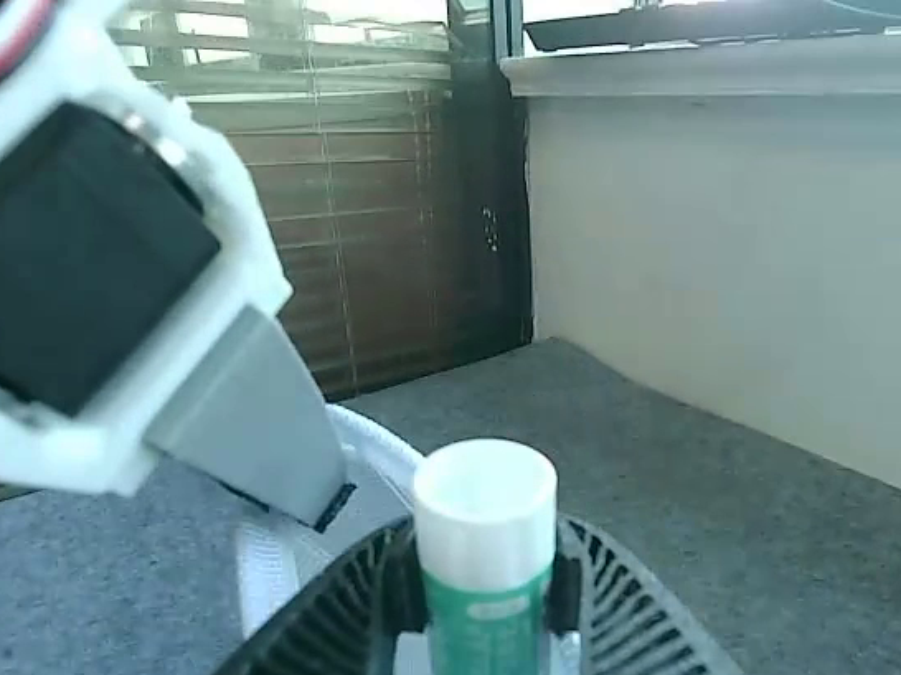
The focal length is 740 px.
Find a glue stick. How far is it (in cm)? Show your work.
Pixel: (482, 634)
Edges: (429, 615), (545, 615)
Apparent span = 545 - 429 = 116 px
True span: about 1.8 cm
Distance = focal length * true span / apparent span = 740 * 1.8 / 116 = 11.5 cm
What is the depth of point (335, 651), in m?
0.09
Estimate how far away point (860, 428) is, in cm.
60.7
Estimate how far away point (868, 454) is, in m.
0.61
